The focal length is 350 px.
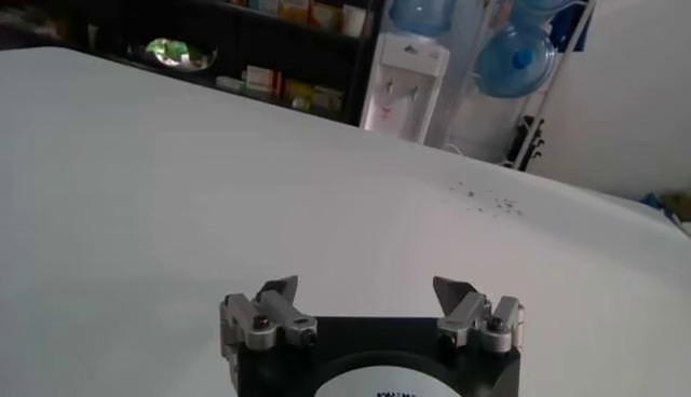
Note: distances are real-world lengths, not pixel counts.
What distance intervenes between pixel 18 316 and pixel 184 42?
2.12 meters

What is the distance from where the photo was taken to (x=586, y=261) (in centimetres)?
41.9

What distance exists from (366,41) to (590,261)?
4.563 feet

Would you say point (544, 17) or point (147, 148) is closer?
point (147, 148)

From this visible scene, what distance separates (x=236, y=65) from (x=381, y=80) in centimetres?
93.4

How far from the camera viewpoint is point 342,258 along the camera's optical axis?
1.115ft

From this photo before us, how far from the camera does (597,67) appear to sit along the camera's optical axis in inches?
64.27

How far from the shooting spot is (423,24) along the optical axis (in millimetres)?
1450

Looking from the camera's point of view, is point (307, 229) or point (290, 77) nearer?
point (307, 229)

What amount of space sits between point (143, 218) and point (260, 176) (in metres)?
0.14

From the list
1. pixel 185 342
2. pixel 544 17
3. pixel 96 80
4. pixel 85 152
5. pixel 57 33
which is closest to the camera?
pixel 185 342

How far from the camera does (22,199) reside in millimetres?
322

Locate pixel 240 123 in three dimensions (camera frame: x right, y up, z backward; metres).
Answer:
(-0.178, 0.125, -0.575)

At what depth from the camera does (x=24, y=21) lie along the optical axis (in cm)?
203.8

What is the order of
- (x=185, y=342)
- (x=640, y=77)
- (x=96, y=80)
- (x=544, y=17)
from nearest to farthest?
(x=185, y=342) → (x=96, y=80) → (x=544, y=17) → (x=640, y=77)

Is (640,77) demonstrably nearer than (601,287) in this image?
No

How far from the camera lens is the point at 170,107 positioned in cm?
57.5

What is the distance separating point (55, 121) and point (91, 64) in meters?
0.30

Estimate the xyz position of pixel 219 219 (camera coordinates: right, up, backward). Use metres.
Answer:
(-0.130, -0.020, -0.354)

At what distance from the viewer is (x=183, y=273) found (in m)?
0.29

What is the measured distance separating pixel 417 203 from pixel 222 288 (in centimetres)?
27.0

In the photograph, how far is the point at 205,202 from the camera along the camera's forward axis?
0.37m

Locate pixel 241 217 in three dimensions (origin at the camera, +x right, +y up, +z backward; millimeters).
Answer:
(-112, -18, -364)
